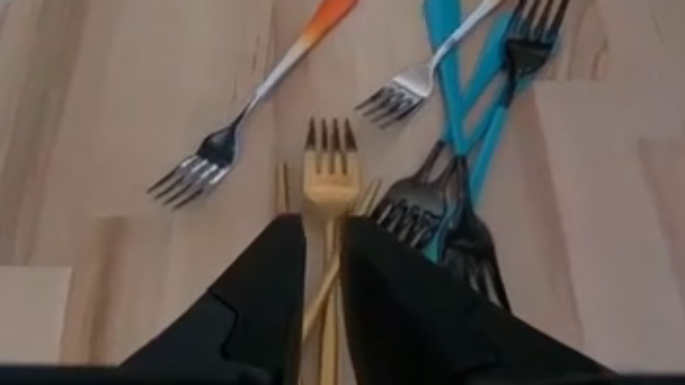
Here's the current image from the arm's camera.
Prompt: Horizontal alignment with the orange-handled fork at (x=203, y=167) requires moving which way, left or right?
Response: Left.

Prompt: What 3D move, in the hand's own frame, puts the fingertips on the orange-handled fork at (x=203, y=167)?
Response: 45mm to the left; 66mm down; 200mm forward.

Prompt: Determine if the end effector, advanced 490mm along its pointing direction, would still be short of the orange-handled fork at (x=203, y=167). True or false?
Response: False.

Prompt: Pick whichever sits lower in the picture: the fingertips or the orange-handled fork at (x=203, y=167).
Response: The fingertips.

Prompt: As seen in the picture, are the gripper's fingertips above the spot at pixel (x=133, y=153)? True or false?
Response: False.

